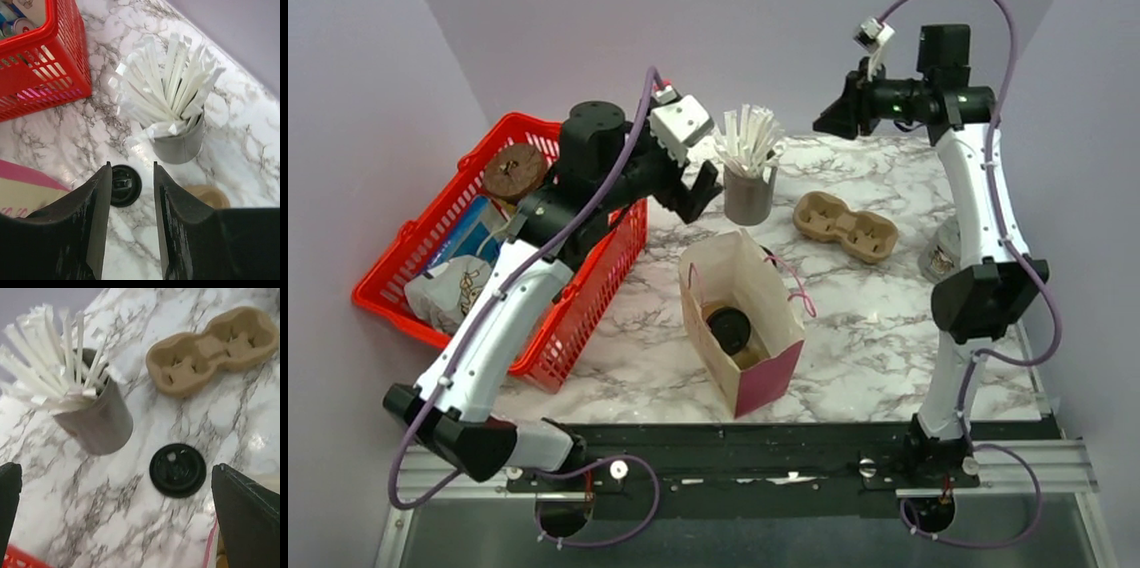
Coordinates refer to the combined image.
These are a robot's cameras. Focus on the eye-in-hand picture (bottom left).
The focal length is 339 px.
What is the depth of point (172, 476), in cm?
51.9
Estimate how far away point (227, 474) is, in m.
0.126
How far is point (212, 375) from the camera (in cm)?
53.5
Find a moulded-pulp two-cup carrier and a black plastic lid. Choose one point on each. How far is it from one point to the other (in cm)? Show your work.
Moulded-pulp two-cup carrier: at (215, 349), depth ≈ 54.9 cm
Black plastic lid: at (176, 470), depth ≈ 52.2 cm
Gap across the image ≈ 20.4 cm
Depth gap = 54.9 − 52.2 = 2.7 cm
Straight-line distance = √(gap across the image² + depth gap²) = √(20.4² + 2.7²) = 20.6 cm
